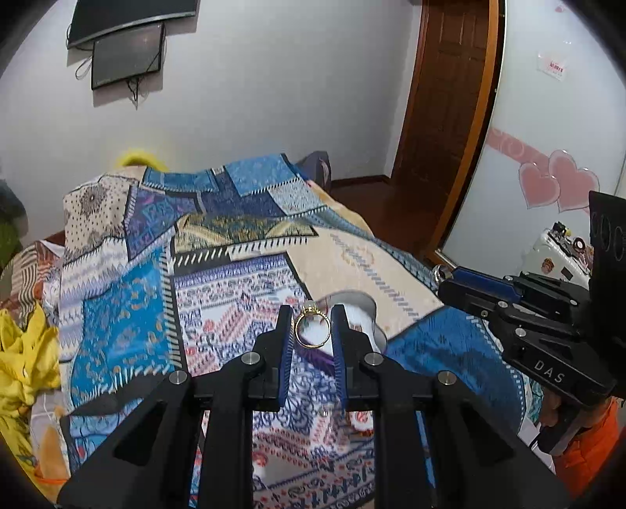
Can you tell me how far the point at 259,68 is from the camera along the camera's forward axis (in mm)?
1064

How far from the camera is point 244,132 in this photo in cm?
128.1

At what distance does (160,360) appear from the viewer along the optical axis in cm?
19.4

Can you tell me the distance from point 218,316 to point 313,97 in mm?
1561

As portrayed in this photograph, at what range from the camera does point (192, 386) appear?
0.207 ft

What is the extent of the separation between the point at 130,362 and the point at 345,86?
72.29 inches

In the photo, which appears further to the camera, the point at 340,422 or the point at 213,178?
the point at 213,178

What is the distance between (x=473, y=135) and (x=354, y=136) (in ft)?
3.49

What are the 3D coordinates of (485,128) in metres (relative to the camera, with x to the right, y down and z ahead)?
(0.802, -0.577, 0.797)

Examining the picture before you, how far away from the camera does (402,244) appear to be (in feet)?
4.95

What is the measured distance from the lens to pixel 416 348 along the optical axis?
0.789 feet

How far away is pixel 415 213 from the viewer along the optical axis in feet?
6.34

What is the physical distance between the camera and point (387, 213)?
1795mm

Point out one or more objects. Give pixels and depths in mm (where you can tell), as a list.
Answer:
- gold ring (312, 328)
- blue patchwork bedspread (129, 313): 221 mm
- wooden door (446, 118): 1440 mm

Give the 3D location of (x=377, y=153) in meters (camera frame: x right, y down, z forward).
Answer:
(0.581, -0.894, 2.003)

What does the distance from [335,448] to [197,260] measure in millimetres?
285

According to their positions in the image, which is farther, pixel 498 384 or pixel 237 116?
pixel 237 116

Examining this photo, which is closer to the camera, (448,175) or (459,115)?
(459,115)
